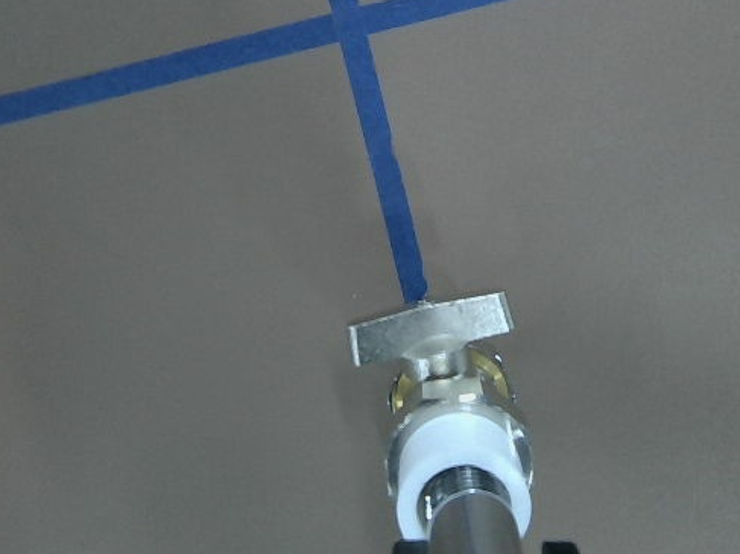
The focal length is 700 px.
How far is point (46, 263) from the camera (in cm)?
26.0
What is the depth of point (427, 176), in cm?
25.3
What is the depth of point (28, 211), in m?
0.257
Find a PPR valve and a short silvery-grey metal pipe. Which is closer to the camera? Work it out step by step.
PPR valve: pixel (459, 439), depth: about 18.1 cm
Short silvery-grey metal pipe: pixel (473, 530), depth: about 15.7 cm
Compare the depths: 15.7 < 18.1
Answer: short silvery-grey metal pipe
